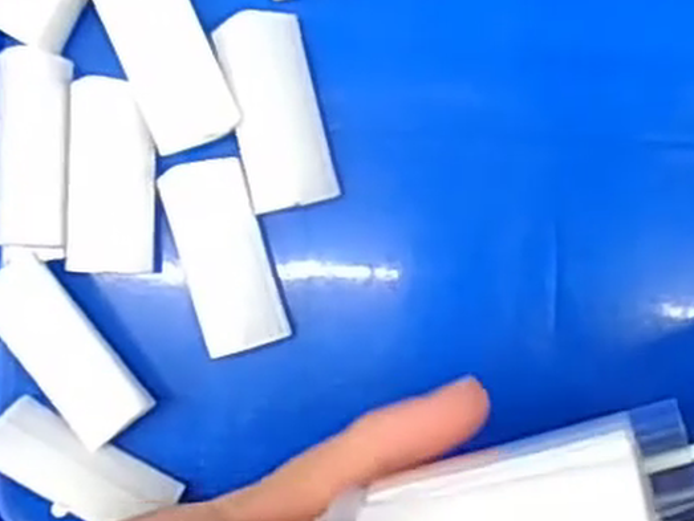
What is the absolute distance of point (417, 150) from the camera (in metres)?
0.261

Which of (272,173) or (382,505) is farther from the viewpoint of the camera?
(272,173)

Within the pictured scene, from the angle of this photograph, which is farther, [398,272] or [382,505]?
[398,272]

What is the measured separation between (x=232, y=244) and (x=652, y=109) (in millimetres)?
109

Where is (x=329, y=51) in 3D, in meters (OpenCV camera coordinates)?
(-0.004, -0.051, 0.259)

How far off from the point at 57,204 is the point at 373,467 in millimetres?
116

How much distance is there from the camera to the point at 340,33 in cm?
25.9

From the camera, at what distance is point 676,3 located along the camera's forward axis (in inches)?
10.08

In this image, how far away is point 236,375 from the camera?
0.860 feet

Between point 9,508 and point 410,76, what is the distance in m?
0.144

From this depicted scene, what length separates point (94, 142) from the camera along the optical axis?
0.257 m

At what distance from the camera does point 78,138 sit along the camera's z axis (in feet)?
0.848

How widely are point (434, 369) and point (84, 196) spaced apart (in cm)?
9.4

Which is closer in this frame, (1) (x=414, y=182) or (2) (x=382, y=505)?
(2) (x=382, y=505)

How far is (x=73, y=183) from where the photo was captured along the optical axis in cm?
26.0

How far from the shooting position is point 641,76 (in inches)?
10.11

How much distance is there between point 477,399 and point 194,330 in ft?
0.308

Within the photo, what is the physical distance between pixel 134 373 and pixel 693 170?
147 millimetres

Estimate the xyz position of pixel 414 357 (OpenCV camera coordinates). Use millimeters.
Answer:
(17, 24, 262)

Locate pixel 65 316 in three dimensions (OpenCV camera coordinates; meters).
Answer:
(-0.067, 0.013, 0.260)

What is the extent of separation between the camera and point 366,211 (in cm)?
26.1
